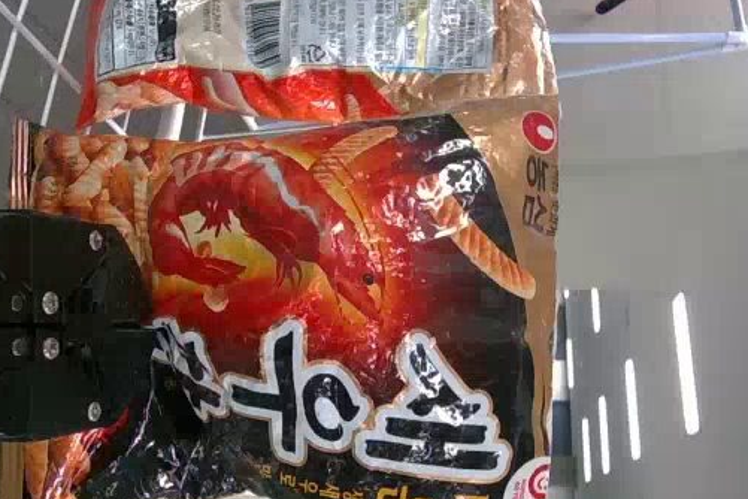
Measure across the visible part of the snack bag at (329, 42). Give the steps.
Actual size: about 19.7 cm
Opposite edges: (88, 47), (547, 39)
Apparent size = sqrt((547 - 88)^2 + (47 - 39)^2) = 459 px
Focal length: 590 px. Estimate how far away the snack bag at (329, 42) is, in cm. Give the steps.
Depth = focal length * actual size / apparent size = 590 * 19.7 / 459 = 25.3 cm
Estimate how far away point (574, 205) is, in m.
1.448
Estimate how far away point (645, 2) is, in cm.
140.0
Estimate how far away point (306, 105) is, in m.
0.262
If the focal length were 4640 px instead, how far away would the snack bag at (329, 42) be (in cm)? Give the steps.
Depth = focal length * actual size / apparent size = 4640 * 19.7 / 459 = 199.1 cm
